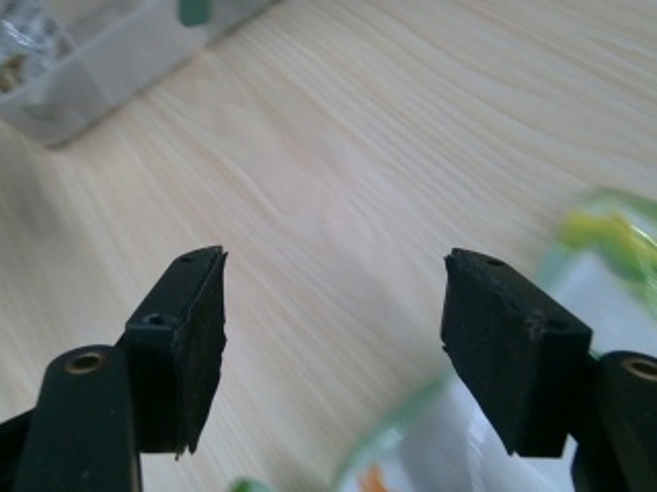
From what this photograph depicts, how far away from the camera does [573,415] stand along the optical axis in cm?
7.3

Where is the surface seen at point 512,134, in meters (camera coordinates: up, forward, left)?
(0.056, 0.233, -0.092)

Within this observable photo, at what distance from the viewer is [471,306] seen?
91 mm

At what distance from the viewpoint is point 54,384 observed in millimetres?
59

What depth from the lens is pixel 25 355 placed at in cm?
21.7

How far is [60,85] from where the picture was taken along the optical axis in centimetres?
25.1

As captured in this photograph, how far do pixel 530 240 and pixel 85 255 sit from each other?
229 mm

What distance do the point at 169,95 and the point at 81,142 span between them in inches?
2.63

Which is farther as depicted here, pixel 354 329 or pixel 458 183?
pixel 458 183

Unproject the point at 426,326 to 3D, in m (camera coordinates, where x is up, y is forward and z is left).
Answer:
(-0.035, 0.194, -0.041)

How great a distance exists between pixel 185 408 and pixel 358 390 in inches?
4.97

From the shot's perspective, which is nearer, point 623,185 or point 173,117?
point 623,185

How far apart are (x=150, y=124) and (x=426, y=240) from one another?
0.191 m

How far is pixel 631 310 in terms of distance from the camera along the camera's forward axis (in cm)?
18.6

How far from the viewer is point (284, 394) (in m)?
0.190

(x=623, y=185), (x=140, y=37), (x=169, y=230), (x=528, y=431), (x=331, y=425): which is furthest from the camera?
(x=140, y=37)

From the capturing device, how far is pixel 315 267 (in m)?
0.215

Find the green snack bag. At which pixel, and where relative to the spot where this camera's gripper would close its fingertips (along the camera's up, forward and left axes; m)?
[637, 277], offset (-0.006, 0.078, -0.126)
